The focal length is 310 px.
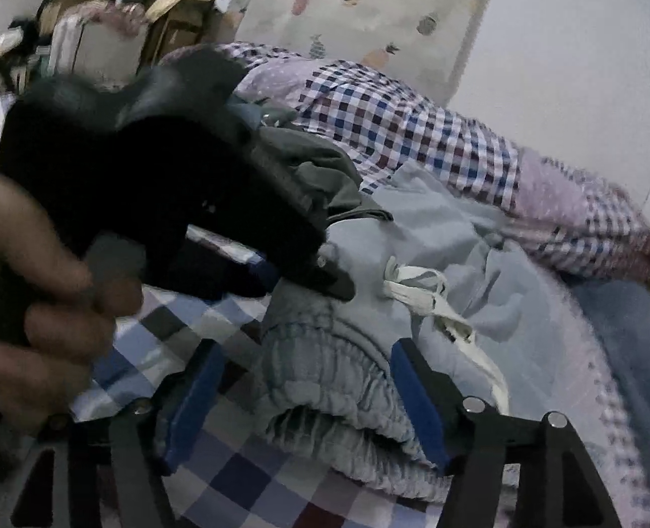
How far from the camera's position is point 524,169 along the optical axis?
0.695 m

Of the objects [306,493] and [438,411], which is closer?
[438,411]

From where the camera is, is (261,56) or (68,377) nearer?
(68,377)

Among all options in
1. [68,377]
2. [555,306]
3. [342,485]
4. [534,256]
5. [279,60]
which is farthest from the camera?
[279,60]

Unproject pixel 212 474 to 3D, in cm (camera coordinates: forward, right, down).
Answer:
(12.4, -5.6, 10.8)

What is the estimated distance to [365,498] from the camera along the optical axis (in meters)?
0.148

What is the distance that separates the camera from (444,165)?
0.748 meters

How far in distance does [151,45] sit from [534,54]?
1724mm

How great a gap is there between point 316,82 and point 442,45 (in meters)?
0.675

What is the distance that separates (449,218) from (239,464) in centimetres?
43.2

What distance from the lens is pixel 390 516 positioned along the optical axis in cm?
14.1

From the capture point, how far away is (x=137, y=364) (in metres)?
0.150

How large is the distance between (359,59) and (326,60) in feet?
1.189

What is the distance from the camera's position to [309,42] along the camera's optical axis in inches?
45.33

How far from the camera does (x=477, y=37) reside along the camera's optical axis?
902 millimetres

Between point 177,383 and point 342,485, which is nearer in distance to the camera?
point 177,383

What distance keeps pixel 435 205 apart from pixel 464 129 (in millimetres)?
453

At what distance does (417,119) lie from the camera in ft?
2.444

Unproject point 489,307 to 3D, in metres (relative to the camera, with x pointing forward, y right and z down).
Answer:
(0.357, 0.211, 0.055)

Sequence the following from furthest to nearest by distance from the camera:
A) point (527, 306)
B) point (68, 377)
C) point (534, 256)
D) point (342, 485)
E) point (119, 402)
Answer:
point (534, 256), point (527, 306), point (342, 485), point (119, 402), point (68, 377)

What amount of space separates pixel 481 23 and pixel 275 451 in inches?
57.86

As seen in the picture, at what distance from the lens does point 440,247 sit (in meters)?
0.382

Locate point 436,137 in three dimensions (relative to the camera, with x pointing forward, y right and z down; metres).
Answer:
(0.736, 0.296, -0.331)
